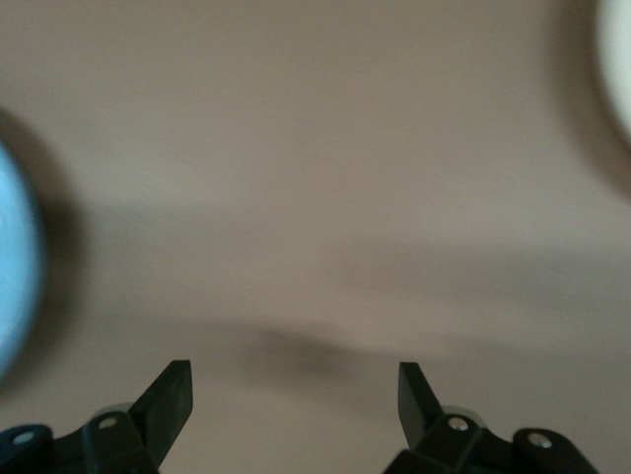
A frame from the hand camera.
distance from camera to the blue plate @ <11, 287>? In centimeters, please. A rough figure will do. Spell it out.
twenty-one centimetres
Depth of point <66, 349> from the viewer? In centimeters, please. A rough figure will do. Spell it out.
twenty-two centimetres
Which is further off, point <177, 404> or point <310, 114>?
point <310, 114>
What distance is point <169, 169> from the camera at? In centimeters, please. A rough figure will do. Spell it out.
twenty-two centimetres
